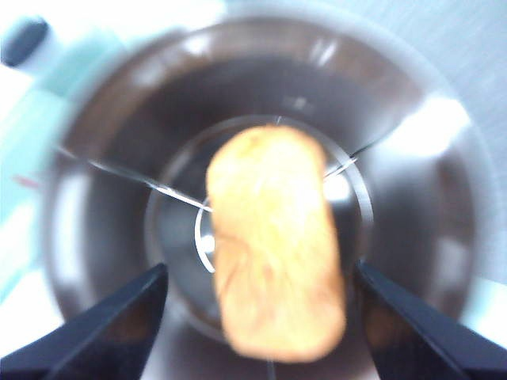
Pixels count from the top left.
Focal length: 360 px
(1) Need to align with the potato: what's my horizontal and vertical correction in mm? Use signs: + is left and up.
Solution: (-4, 10)
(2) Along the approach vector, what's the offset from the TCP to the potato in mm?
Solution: 7
